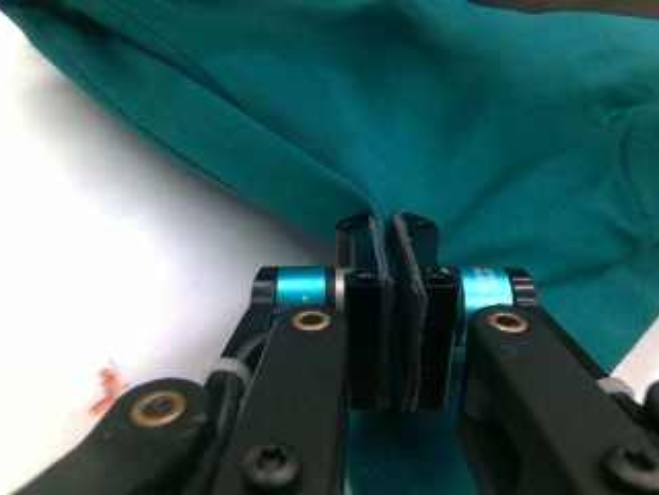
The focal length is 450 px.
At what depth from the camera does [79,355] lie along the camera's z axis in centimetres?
11.7

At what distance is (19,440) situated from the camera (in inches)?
4.16

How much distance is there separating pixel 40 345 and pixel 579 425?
124mm

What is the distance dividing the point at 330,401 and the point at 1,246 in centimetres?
12.2

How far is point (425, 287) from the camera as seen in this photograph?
0.08 meters

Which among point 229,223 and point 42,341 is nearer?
point 42,341

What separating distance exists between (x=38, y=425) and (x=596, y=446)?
0.384 ft

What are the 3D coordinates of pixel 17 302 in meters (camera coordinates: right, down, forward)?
(-0.085, 0.015, 0.123)

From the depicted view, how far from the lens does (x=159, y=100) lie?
11.6 cm

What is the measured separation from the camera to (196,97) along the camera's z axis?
0.11m

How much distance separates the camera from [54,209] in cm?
13.9

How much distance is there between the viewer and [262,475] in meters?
0.05

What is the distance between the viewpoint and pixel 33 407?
0.11 m

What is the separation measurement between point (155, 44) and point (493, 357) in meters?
0.11

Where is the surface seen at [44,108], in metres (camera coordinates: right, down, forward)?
(-0.102, -0.050, 0.161)

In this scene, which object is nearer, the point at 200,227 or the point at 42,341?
the point at 42,341

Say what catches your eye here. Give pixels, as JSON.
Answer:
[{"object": "teal cloth", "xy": [482, 114]}]

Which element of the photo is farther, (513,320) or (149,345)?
(149,345)
